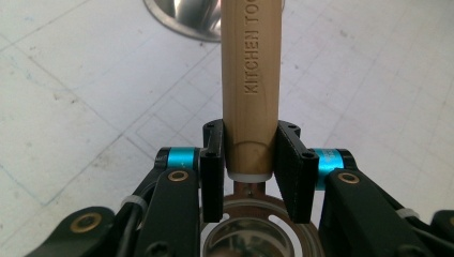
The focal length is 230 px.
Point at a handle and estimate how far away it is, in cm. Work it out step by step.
Pixel: (250, 80)
Endpoints: (222, 89), (278, 92)
Size in the image = sqrt((278 - 222)**2 + (92 - 89)**2) = 56 px
Actual size ~ 2.2 cm
Distance = focal length * actual size / size in the image = 230 * 2.2 / 56 = 9.0 cm
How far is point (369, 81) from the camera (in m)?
0.216
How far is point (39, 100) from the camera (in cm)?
17.3
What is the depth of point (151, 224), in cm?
5.1
